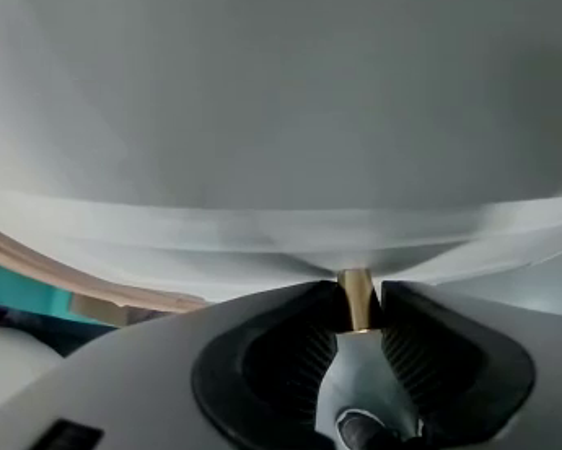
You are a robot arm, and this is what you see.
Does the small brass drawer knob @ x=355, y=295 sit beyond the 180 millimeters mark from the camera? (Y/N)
N
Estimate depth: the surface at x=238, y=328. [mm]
80
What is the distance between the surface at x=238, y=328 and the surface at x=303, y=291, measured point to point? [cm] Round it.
3
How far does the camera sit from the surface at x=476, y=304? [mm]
71
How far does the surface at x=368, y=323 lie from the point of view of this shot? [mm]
110
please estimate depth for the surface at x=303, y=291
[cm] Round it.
11
